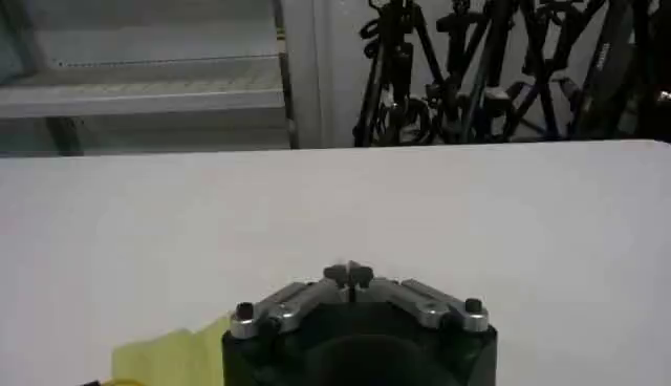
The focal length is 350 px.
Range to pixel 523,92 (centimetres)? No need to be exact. 106
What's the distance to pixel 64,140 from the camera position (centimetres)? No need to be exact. 124
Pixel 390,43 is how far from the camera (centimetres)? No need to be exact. 78
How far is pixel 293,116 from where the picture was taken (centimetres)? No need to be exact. 72
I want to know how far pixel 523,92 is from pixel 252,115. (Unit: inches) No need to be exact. 34
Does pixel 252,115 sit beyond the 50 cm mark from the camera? yes
